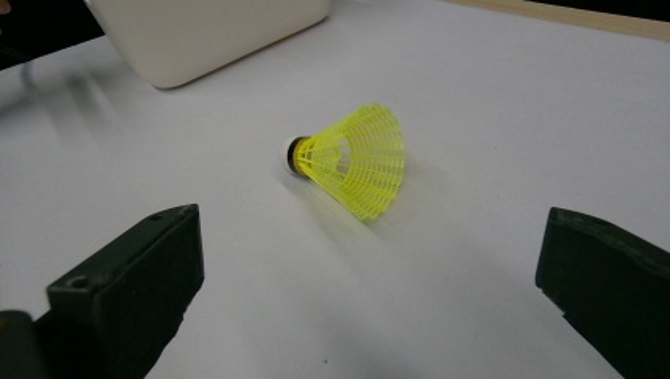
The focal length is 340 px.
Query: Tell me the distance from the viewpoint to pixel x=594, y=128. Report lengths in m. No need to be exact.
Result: 0.22 m.
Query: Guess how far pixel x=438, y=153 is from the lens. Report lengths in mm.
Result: 232 mm.
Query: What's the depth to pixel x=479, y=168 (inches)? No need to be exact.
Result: 9 in.
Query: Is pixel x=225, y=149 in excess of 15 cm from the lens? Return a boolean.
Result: True
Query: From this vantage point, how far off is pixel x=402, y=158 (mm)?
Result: 218 mm.
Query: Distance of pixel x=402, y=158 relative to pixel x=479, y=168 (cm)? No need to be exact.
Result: 5 cm.
